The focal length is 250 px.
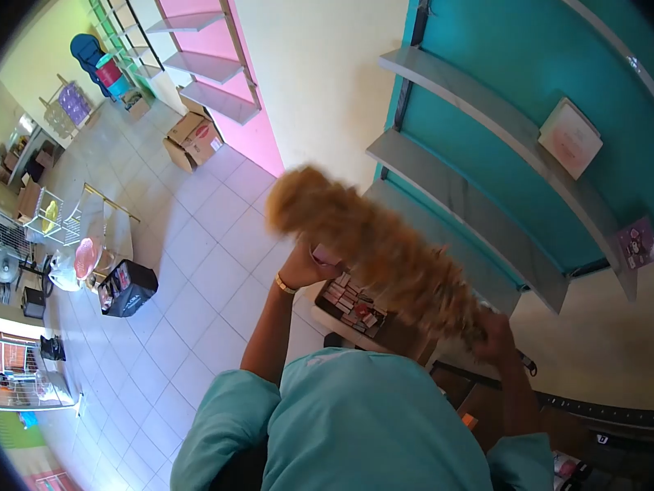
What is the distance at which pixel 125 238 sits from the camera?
1.319 metres

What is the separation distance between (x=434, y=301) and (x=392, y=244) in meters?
0.086

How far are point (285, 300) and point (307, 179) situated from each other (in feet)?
0.591

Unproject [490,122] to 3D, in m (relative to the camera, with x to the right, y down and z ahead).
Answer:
(0.214, -0.166, 0.253)

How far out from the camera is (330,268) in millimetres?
338

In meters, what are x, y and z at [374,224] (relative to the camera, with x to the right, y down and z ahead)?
(0.052, -0.024, 0.273)

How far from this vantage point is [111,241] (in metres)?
1.308

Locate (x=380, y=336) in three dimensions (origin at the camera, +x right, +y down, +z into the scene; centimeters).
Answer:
(26.6, 45.7, 118.9)

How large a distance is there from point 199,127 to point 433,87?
158.6cm

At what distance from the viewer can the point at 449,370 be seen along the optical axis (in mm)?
1022

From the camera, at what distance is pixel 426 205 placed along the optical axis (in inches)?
28.67

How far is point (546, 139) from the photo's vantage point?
8.71 inches

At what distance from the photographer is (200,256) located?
1402 mm

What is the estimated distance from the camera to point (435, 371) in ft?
3.497

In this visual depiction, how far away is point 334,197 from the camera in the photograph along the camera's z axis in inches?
10.59
